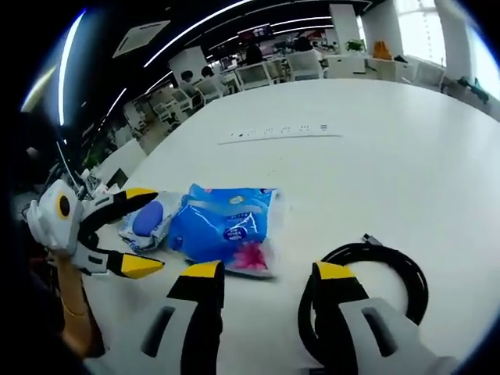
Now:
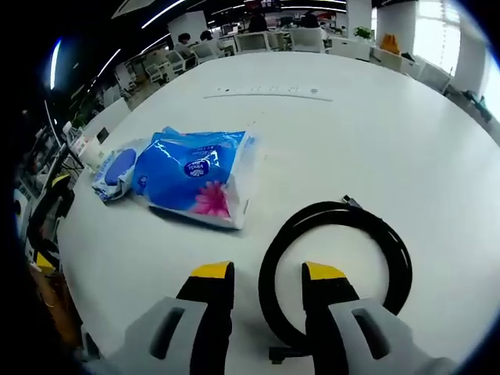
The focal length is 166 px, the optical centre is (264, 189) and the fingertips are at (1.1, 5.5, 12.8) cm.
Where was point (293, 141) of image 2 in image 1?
[313, 186]
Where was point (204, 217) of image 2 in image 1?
[243, 270]
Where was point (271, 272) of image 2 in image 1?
[307, 309]
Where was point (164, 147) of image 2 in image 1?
[200, 213]
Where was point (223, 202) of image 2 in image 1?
[260, 257]
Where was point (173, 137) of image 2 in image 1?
[204, 200]
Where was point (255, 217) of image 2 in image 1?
[287, 265]
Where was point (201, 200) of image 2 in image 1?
[239, 257]
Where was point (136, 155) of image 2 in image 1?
[164, 211]
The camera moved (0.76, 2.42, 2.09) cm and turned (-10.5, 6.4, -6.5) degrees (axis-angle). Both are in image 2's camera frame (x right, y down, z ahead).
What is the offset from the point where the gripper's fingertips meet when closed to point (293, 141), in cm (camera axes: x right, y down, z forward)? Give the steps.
Match in image 1: (313, 186)
Lens distortion: too large to triangulate
Depth ~ 20.4 cm
Right of the camera ~ 3.8 cm
Down from the camera ~ -6.3 cm
Offset = (right, down, depth) - fingertips = (3.8, -6.3, 20.4) - (1.1, 5.5, 12.8) = (2.7, -11.8, 7.6) cm
Is that point where the fingertips would close? no
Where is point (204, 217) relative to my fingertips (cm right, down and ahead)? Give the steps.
Match in image 1: (243, 270)
Lens distortion: too large to triangulate
Depth ~ 13.8 cm
Right of the camera ~ -5.3 cm
Down from the camera ~ 2.4 cm
Offset = (right, down, depth) - fingertips = (-5.3, 2.4, 13.8) - (1.1, 5.5, 12.8) = (-6.4, -3.1, 1.0) cm
Is that point where the fingertips would close? no
